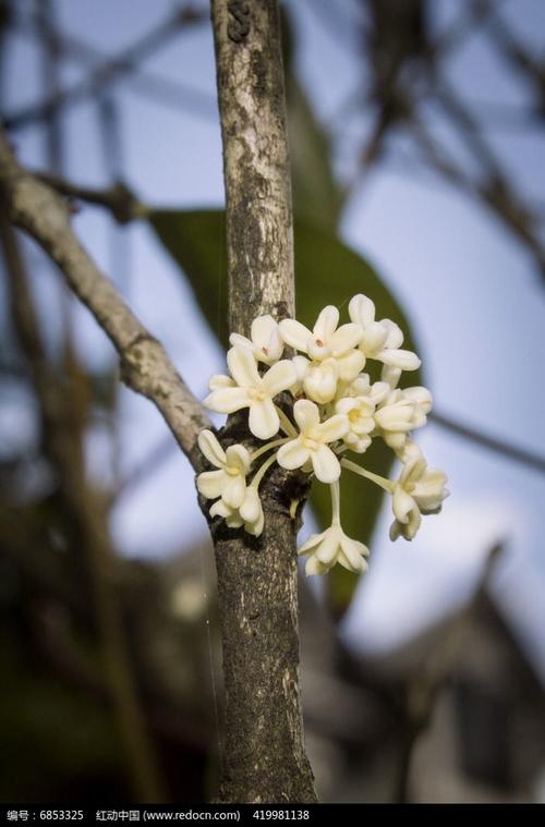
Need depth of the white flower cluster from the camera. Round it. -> It's 4 in away.
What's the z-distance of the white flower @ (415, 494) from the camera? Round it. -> Roughly 5 in from the viewpoint.
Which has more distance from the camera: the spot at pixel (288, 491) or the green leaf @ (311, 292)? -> The green leaf @ (311, 292) is deeper.
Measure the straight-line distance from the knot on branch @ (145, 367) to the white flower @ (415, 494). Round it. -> I get 1 in.
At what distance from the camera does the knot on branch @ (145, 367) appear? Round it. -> 5 in, roughly.
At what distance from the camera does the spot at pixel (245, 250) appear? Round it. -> Its depth is about 4 in.
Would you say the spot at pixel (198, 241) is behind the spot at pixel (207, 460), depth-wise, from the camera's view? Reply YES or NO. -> YES
